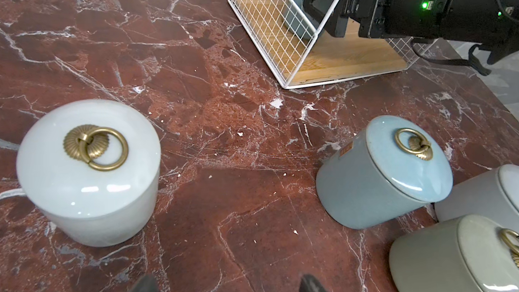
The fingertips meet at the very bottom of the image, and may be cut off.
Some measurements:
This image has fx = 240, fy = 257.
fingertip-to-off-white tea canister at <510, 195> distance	0.309 m
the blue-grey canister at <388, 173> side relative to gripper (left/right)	right
